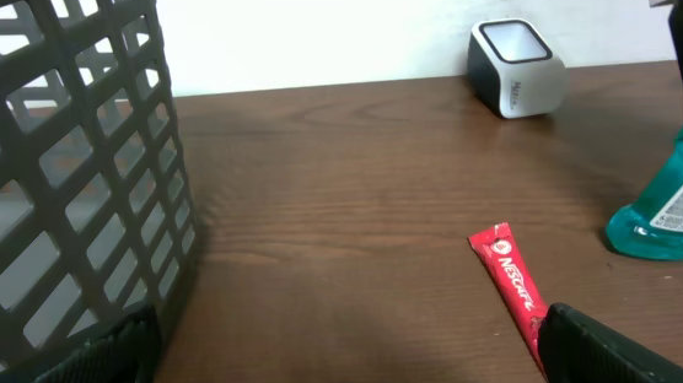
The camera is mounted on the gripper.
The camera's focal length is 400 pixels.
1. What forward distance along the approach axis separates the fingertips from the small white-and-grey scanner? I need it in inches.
15.6
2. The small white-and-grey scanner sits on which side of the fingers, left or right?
right
